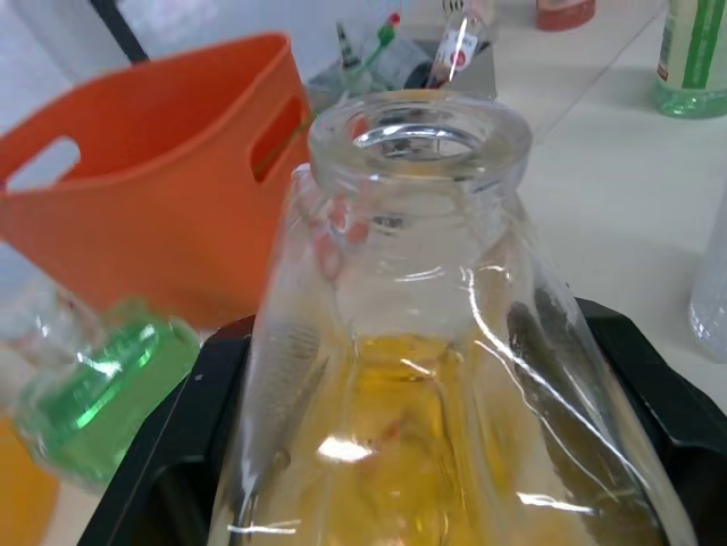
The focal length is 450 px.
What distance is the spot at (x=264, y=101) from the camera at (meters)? 0.262 meters.
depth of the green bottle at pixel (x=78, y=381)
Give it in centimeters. 21.3 centimeters.
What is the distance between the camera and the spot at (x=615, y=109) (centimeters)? 37.7 centimeters.
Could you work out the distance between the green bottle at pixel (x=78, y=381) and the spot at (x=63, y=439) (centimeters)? 2.6 centimeters.
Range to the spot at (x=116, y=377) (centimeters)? 21.6 centimeters.
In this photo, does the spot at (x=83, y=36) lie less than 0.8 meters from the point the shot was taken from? Yes.
